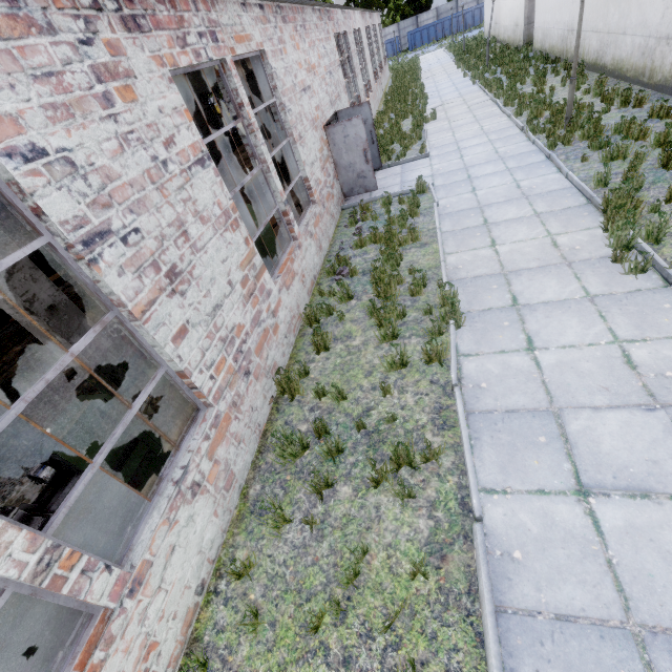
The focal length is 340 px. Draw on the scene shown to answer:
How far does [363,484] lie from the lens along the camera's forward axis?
4.03m

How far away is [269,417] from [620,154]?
983 cm

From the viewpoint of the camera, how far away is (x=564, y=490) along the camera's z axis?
3.37 m

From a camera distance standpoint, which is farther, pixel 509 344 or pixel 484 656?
pixel 509 344

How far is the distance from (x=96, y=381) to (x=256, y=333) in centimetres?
343

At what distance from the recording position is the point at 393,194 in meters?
10.3

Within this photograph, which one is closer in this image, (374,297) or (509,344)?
(509,344)

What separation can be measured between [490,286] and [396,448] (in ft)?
12.2

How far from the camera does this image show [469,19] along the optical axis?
152 feet

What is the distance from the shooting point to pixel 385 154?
13.1m

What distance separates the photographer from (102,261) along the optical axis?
2.96 meters

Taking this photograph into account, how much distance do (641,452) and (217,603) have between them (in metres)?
4.64

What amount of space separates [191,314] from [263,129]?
12897 millimetres

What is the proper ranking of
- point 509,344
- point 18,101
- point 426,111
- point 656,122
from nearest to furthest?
1. point 18,101
2. point 509,344
3. point 656,122
4. point 426,111

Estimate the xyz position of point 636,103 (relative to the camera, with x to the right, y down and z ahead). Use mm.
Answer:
(8792, -6797, 9820)

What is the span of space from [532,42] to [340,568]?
31911 mm

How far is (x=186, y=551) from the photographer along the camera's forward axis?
3482 mm

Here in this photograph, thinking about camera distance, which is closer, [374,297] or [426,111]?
[374,297]

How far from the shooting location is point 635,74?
11.3 meters

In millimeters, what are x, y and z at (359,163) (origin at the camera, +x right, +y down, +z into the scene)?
(739, -5402, 10508)

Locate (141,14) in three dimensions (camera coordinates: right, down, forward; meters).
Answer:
(-2.15, -3.55, 3.71)

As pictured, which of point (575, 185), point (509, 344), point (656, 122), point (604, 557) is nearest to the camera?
point (604, 557)

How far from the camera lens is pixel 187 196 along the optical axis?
13.4 ft
